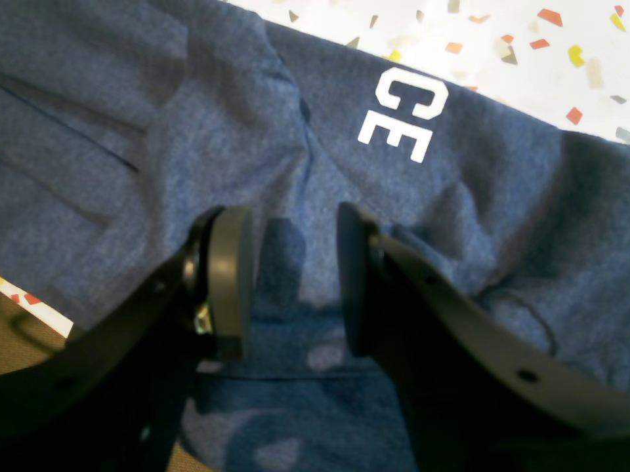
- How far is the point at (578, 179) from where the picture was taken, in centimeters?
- 18.6 centimeters
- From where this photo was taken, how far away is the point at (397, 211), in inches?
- 6.6 inches
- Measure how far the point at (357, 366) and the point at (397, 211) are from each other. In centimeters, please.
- 7.0 centimeters
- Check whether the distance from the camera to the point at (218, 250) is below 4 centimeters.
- no
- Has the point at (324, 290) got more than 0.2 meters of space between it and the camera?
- no
